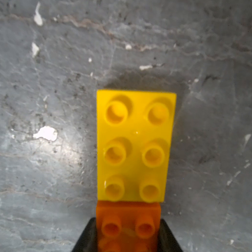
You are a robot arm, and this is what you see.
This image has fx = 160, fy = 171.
(1) whats the distance gripper tips -> the clamped orange brick at pixel (128,241)
Solution: Roughly 13 millimetres
